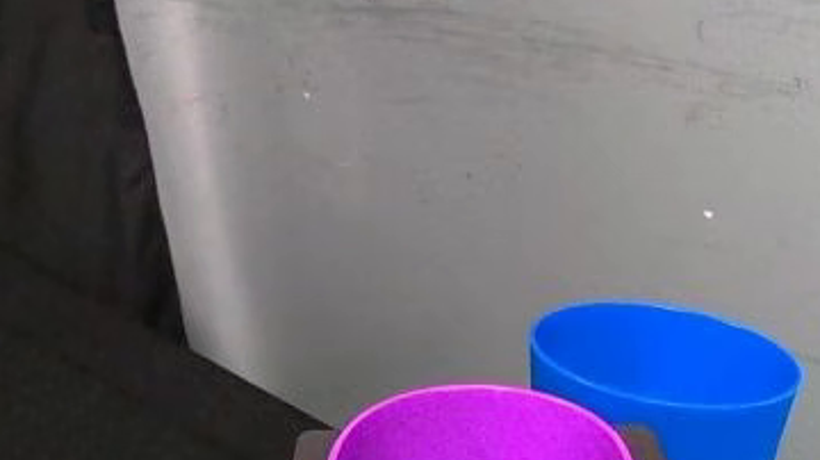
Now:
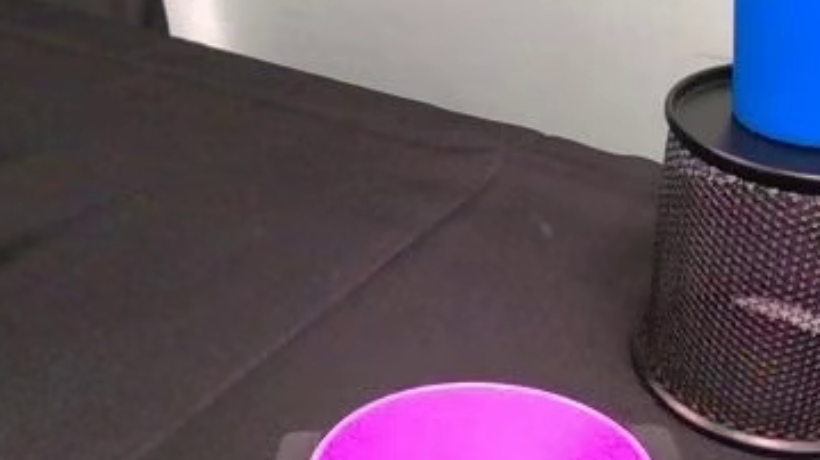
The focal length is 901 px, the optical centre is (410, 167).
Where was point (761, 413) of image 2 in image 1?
out of view
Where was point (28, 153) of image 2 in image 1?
out of view
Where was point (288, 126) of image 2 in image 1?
[176, 457]
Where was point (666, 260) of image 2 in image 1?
out of view
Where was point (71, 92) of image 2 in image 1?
out of view
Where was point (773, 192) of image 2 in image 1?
out of view
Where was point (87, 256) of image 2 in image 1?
out of view
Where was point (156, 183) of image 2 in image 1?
out of view
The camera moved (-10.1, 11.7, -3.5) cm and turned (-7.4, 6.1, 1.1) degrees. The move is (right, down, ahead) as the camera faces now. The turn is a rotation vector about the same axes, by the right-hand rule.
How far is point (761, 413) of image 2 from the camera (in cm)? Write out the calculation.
Same point in image 1: out of view, so can't triangulate
Depth: about 27.5 cm
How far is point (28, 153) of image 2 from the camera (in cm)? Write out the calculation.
Same point in image 1: out of view, so can't triangulate
Depth: about 47.5 cm
